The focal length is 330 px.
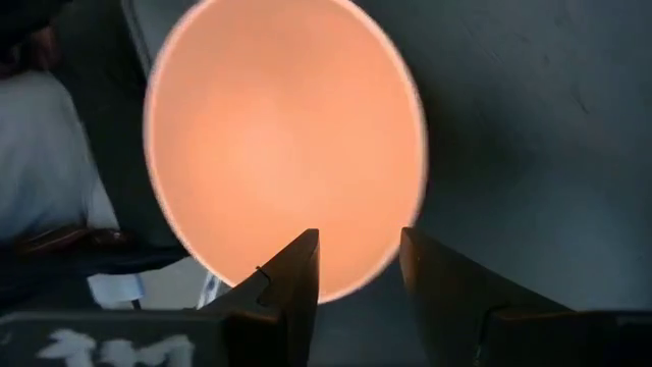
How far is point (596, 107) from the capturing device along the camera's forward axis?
15.3cm

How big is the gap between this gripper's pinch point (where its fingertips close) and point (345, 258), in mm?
58

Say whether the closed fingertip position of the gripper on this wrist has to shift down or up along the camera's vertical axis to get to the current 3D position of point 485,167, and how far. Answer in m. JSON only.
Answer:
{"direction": "up", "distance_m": 0.028}

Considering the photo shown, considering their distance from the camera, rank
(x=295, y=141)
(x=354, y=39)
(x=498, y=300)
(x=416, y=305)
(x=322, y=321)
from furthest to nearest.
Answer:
(x=322, y=321), (x=295, y=141), (x=354, y=39), (x=416, y=305), (x=498, y=300)

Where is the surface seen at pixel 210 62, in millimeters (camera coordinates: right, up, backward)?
(-63, 65, -176)

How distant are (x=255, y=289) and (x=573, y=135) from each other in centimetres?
16.9

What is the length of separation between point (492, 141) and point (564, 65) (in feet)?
0.151

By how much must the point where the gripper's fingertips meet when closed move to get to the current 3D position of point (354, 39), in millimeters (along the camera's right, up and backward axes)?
(2, 89, -50)

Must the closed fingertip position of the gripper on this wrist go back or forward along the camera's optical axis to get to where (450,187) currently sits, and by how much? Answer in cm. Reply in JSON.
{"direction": "forward", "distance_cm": 8.0}

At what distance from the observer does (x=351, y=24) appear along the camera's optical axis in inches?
5.49

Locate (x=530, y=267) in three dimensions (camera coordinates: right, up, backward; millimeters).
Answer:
(111, -45, -179)

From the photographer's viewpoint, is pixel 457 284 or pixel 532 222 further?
pixel 532 222

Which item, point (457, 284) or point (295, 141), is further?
point (295, 141)

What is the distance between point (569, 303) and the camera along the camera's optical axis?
0.174 meters

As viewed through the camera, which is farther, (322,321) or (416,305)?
(322,321)

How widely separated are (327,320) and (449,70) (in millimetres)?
192

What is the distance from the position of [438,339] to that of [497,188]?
0.413 feet

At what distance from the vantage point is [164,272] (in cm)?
32.9

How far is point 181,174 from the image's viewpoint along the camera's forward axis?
7.62 inches

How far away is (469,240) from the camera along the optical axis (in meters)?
0.191

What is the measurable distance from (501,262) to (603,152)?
0.074 m

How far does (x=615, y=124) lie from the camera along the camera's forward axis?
0.151 m

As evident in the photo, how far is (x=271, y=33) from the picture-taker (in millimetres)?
168

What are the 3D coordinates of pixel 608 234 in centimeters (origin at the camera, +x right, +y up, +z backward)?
(13.9, -2.5, -16.0)

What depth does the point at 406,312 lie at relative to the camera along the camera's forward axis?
219mm

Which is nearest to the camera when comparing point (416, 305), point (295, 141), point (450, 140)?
point (416, 305)

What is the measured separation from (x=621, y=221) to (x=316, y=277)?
16.0 cm
